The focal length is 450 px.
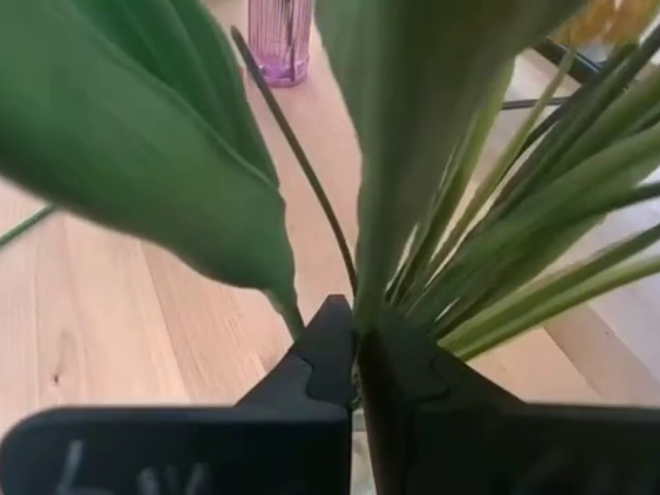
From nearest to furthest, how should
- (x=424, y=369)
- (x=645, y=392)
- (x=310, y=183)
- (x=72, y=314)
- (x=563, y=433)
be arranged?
(x=563, y=433)
(x=424, y=369)
(x=72, y=314)
(x=645, y=392)
(x=310, y=183)

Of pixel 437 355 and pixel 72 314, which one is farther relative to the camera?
pixel 72 314

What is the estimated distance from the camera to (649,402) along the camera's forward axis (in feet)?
0.949

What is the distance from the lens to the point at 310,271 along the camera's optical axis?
313 mm

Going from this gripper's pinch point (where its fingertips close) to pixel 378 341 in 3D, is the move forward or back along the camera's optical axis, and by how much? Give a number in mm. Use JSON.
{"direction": "back", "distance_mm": 29}

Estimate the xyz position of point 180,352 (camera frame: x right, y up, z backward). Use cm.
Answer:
(-8.9, -6.3, -26.2)

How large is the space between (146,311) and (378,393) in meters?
0.232

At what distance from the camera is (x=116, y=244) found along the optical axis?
30.3cm

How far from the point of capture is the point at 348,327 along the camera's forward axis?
0.286 feet

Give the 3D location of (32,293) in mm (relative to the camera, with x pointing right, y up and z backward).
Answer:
(-187, -29, -271)

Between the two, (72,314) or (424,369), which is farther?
(72,314)

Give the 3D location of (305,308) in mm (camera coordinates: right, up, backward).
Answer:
(-16, -40, -294)

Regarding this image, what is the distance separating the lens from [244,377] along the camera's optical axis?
258mm

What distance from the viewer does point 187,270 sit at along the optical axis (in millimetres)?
299

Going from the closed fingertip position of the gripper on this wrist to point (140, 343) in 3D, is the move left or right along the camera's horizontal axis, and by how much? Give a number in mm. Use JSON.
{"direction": "left", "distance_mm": 118}

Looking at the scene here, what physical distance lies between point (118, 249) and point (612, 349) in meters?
0.343

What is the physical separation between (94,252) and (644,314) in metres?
0.393

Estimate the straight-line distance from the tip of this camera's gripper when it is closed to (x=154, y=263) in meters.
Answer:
0.226

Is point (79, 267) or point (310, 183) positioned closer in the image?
point (79, 267)

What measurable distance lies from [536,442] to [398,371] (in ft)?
0.112

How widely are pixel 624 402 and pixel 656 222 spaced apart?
0.187 metres

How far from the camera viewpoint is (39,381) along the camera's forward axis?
23.9cm

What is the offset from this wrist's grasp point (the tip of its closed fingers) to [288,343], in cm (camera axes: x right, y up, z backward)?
(-3.1, -4.2, -16.7)

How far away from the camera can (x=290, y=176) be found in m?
0.371

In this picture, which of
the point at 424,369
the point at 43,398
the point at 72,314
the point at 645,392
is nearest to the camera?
the point at 424,369

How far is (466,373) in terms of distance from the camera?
7.0 cm
